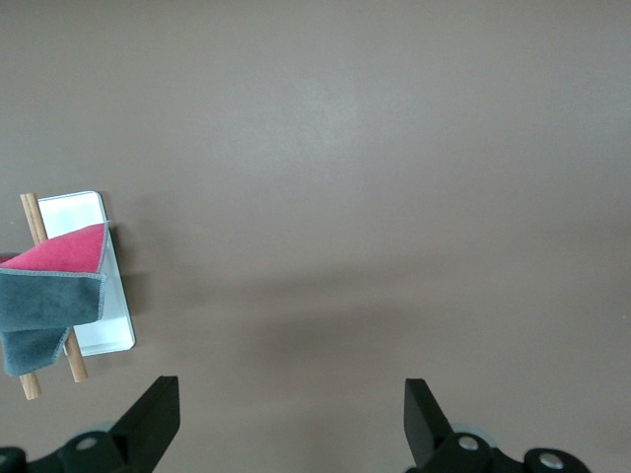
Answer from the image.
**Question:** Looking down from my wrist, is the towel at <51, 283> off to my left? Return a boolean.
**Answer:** True

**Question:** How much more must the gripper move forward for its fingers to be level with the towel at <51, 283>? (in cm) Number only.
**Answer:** 27.4

